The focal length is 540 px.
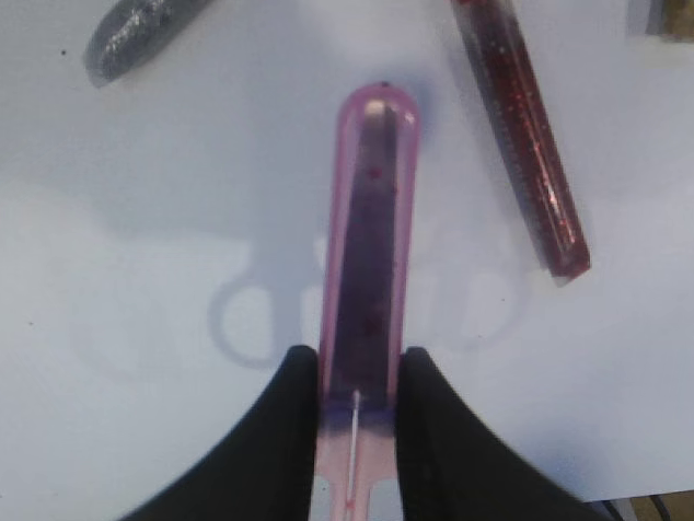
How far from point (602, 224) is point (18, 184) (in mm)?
192

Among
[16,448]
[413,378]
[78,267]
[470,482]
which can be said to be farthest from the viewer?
[16,448]

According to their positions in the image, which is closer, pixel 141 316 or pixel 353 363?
pixel 353 363

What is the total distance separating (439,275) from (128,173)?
0.354 feet

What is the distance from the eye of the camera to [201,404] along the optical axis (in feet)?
0.655

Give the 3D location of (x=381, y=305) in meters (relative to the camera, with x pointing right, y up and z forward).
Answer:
(0.007, -0.009, 0.110)

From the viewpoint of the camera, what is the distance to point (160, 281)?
182mm

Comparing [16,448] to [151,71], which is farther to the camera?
[16,448]

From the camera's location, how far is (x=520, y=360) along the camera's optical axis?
0.204 metres

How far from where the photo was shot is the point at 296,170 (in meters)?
0.172

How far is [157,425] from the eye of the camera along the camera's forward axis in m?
0.201

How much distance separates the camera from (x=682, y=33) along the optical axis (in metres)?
0.160

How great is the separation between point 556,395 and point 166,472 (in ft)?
0.499

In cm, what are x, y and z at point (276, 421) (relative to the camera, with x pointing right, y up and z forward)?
(-1.1, -2.6, 8.7)

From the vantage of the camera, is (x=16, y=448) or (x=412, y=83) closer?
(x=412, y=83)

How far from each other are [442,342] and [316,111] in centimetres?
9.4

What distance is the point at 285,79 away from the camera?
162mm

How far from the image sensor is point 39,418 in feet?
0.643

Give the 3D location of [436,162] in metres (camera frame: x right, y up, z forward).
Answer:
(0.029, 0.032, 0.175)

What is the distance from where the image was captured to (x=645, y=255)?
0.193m

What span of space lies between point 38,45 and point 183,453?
147 millimetres

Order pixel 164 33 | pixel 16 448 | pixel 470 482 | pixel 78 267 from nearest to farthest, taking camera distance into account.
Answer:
pixel 470 482 < pixel 164 33 < pixel 78 267 < pixel 16 448

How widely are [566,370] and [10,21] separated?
21.7 centimetres
